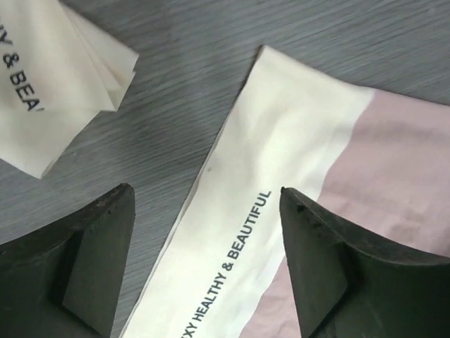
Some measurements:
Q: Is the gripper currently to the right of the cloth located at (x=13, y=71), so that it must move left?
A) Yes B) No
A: A) Yes
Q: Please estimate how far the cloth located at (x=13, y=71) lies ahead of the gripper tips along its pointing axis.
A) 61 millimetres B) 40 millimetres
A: B) 40 millimetres
